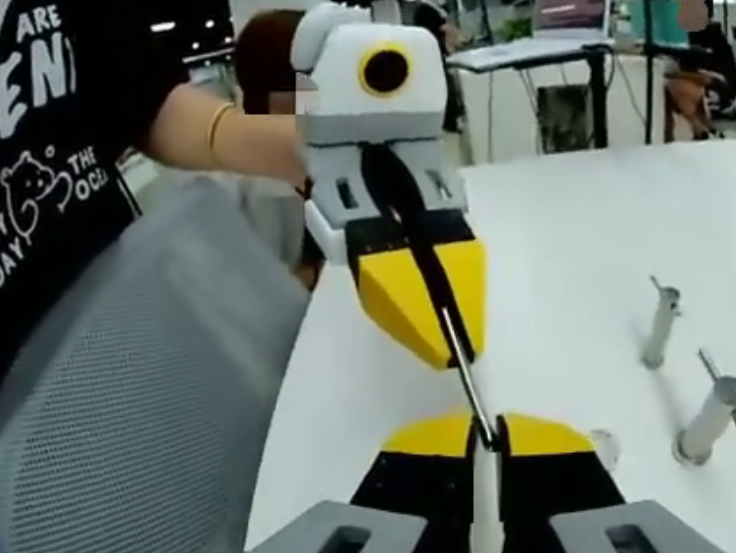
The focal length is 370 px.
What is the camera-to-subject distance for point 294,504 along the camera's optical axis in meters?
0.205

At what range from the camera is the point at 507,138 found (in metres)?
1.871

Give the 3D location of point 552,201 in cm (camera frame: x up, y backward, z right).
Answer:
(9.0, -40.4, 21.9)

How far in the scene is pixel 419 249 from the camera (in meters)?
0.152

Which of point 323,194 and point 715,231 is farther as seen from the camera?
point 715,231

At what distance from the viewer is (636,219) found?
32.4 centimetres

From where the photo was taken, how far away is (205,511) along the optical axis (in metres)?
0.202

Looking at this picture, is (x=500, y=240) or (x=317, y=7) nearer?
(x=317, y=7)

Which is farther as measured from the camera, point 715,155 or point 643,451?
point 715,155

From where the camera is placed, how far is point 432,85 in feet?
0.559

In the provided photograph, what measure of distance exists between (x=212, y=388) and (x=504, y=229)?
0.326 meters

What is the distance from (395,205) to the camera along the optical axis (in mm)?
187

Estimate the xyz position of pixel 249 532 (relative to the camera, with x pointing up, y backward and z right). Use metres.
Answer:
(-0.164, -0.194, -0.090)

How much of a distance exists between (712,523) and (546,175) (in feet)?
1.543

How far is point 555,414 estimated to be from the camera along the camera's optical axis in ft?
0.654

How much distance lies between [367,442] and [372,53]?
0.739 ft

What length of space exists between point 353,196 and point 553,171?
0.416m
